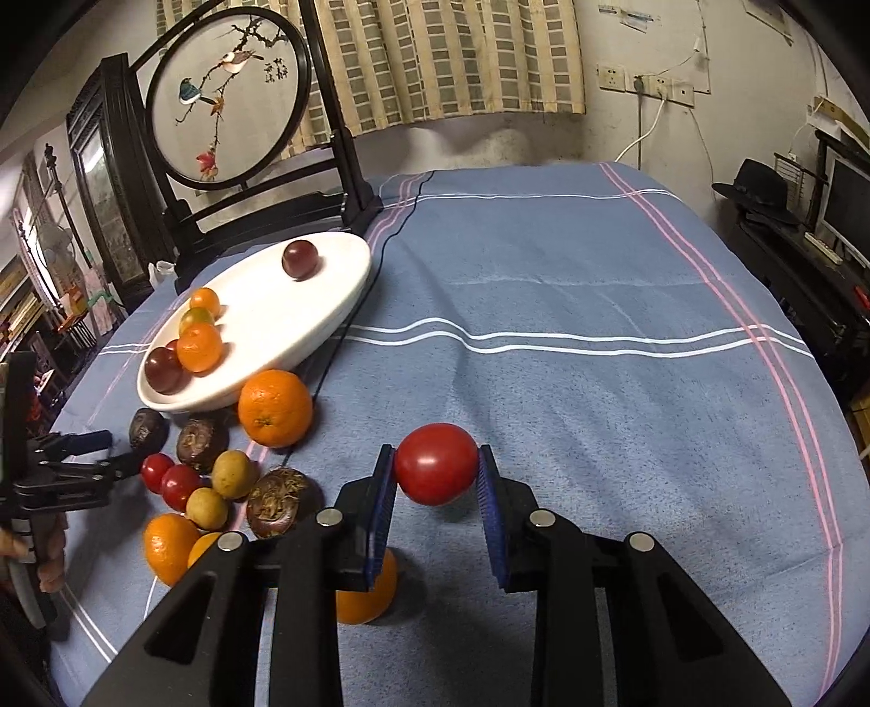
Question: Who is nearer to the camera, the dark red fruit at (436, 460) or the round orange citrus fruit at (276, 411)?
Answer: the dark red fruit

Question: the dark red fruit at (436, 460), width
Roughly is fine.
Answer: 29 mm

